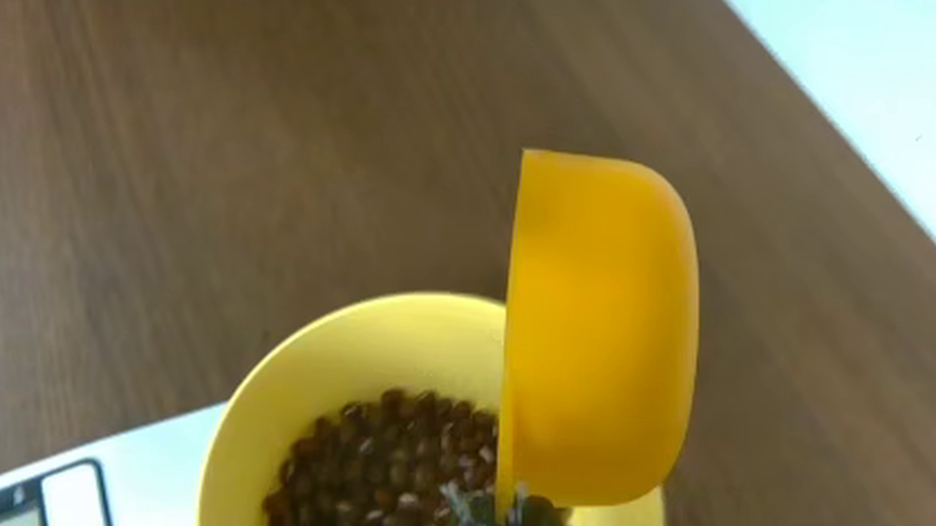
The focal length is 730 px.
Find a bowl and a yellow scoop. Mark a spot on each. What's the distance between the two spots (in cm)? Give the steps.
Bowl: pixel (415, 343), depth ≈ 23.0 cm
Yellow scoop: pixel (603, 301), depth ≈ 11.4 cm
Gap in the image plane ≈ 4.9 cm
Depth gap = 23.0 - 11.4 = 11.6 cm
Total distance = √(gap in the image plane² + depth gap²) = √(4.9² + 11.6²) = 12.6 cm
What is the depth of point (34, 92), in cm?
33.8
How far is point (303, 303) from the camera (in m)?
0.30
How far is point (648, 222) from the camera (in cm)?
12.2
